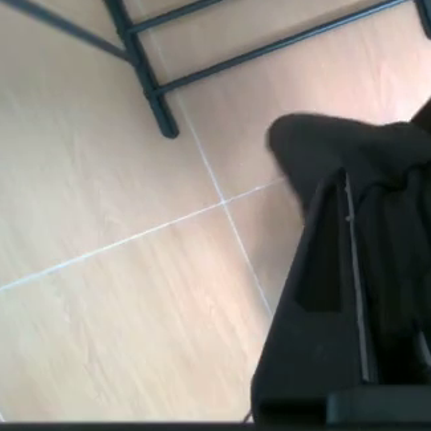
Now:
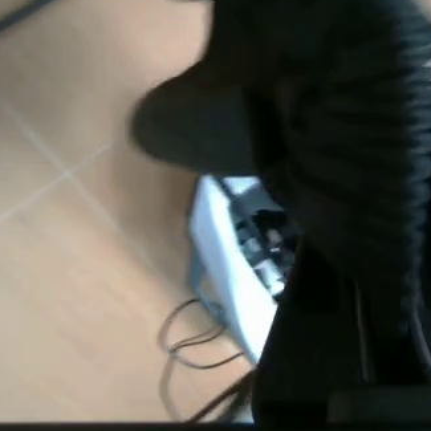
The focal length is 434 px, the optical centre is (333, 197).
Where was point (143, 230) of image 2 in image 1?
[271, 271]
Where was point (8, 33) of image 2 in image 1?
[217, 76]
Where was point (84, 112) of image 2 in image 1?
[254, 152]
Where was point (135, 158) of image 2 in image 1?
[283, 206]
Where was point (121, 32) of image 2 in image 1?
[306, 91]
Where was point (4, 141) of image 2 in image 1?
[184, 162]
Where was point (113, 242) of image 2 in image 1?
[242, 274]
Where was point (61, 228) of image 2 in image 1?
[203, 249]
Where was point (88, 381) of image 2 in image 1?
[179, 398]
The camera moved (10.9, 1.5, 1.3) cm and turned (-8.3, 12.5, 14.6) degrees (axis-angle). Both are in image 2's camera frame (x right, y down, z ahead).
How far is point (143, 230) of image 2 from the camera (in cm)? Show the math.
Match in image 1: (271, 271)
Lens distortion: small
Corrected for the turn = (271, 271) rotated by (8.3, -12.5, -14.6) degrees = (186, 236)
Parallax in x = 186 − 143 = 43 px
Pixels from centre = 186 − 333 = -147 px
Depth = (focal length × move right − pixels from centre × move ahead) / parallax = (434 × 10.9 − (-147) × 1.3) / 43 = (4730.6 − (-191.1)) / 43 = 4921.7 / 43 = 114.5 cm
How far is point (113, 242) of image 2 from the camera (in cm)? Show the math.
Match in image 1: (242, 274)
Lens distortion: small
Corrected for the turn = (242, 274) rotated by (8.3, -12.5, -14.6) degrees = (157, 248)
Parallax in x = 157 − 113 = 44 px
Pixels from centre = 157 − 333 = -176 px
Depth = (focal length × move right − pixels from centre × move ahead) / parallax = (434 × 10.9 − (-176) × 1.3) / 44 = (4730.6 − (-228.8)) / 44 = 4959.4 / 44 = 112.7 cm
